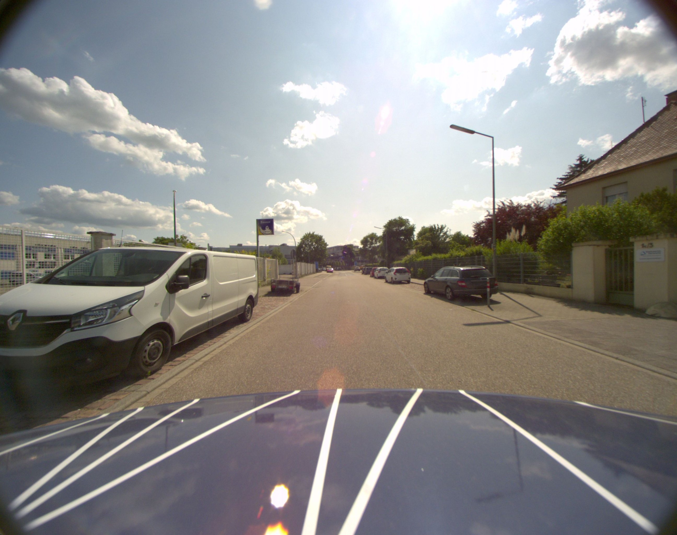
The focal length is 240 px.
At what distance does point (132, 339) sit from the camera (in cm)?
313

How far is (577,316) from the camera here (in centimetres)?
714

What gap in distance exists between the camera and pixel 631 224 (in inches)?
326

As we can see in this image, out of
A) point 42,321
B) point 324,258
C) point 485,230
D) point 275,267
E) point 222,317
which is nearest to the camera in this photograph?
point 42,321

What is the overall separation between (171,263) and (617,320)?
10.8 m

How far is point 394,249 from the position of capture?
46.4 meters

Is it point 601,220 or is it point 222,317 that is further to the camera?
point 601,220

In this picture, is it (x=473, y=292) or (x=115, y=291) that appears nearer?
(x=115, y=291)

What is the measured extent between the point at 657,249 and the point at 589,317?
2413 mm

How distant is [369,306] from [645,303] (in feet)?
26.4

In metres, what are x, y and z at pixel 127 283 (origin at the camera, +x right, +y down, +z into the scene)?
(-4.36, 0.28, 4.87)

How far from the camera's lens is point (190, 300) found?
4.28m

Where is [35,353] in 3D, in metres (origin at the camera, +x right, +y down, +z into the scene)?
(-3.33, 0.90, 2.60)

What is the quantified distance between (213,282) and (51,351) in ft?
8.56

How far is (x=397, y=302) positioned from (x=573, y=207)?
17.3 m

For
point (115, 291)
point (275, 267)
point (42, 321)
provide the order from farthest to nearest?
point (275, 267) > point (115, 291) > point (42, 321)

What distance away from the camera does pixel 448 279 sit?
1075 cm

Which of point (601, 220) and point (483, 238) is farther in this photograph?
point (483, 238)

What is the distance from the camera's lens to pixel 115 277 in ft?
15.5

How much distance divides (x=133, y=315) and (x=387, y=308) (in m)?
7.80

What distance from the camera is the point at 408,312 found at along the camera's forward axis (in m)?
8.44

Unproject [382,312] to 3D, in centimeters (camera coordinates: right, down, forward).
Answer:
(153, 151, 852)

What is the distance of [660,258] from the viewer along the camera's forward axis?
6355mm
